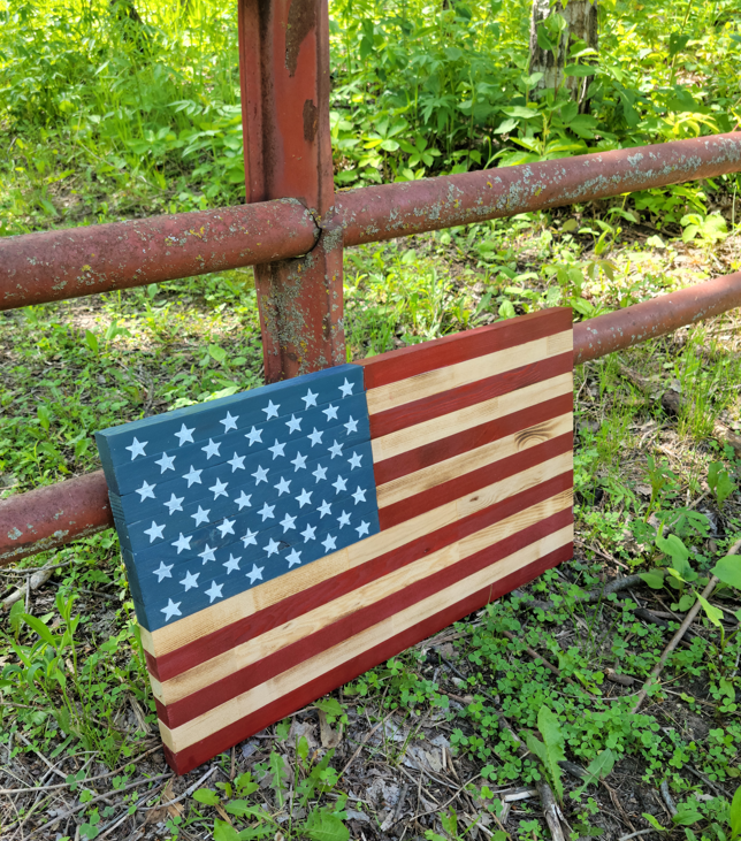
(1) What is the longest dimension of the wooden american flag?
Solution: around 22.6 inches
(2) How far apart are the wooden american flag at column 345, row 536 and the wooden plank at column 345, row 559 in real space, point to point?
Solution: around 1.1 inches
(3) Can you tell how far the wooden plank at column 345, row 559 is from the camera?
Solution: around 45.1 inches
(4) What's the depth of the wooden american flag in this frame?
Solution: around 44.8 inches
